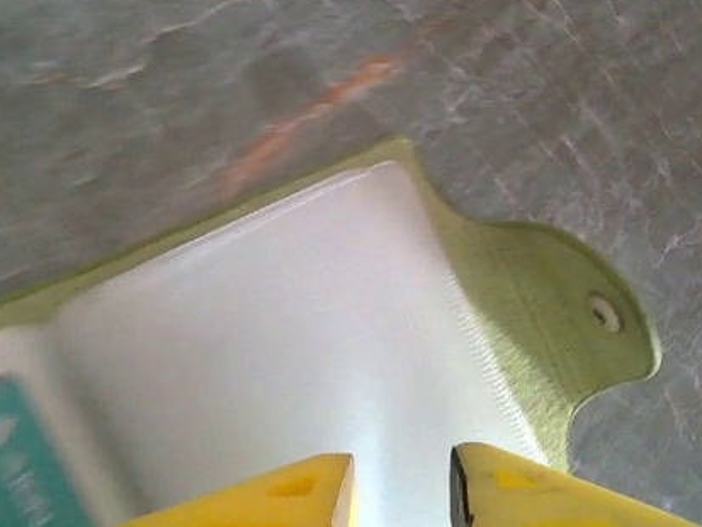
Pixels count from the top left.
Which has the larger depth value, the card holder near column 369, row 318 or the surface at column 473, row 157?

the surface at column 473, row 157

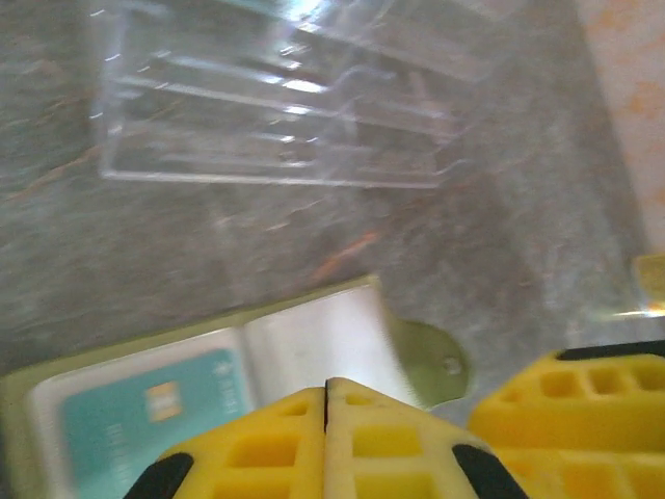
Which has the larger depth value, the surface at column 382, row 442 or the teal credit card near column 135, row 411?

the teal credit card near column 135, row 411

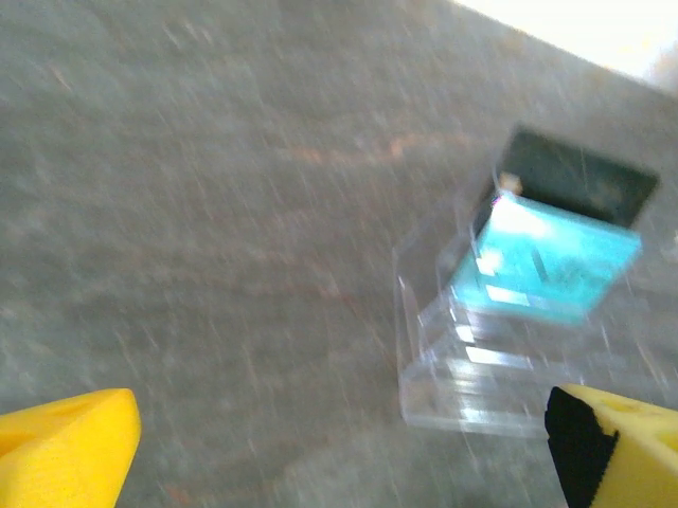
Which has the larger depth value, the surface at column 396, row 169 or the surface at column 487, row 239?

the surface at column 396, row 169

